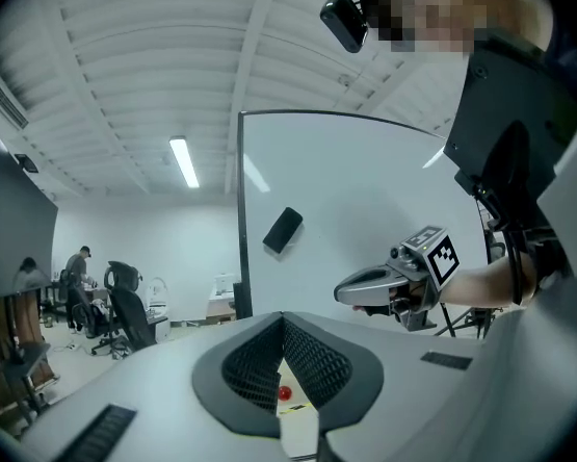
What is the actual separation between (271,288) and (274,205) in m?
0.22

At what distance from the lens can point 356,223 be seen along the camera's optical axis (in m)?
0.44

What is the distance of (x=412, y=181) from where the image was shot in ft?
1.63

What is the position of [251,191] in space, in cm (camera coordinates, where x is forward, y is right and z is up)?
(42.3, -10.4, 10.9)

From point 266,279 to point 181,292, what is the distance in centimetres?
304.0

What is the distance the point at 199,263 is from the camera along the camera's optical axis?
2.75 meters

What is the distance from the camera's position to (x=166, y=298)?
2.28m

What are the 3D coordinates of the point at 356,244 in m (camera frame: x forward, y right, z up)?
(0.424, 0.191, -0.037)

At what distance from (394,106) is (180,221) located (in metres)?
4.14

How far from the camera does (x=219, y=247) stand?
3010mm

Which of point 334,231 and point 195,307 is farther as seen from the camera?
point 195,307

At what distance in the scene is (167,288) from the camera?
2389 mm

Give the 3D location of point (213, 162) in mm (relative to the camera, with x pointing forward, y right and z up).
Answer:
(2521, -1337, 1228)

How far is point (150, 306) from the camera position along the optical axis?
6.634ft

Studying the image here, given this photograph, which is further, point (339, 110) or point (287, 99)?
point (339, 110)

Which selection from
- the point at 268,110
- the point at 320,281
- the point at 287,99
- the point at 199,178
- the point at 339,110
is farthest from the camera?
the point at 199,178

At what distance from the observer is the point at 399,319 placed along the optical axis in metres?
0.20

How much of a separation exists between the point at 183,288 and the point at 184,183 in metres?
2.19

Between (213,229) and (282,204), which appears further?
(213,229)

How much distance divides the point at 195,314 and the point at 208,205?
2219 mm

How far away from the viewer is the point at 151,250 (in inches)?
95.62

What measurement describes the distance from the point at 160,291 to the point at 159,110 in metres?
2.86

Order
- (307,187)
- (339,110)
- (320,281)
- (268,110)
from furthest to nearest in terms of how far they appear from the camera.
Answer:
(339,110)
(268,110)
(307,187)
(320,281)
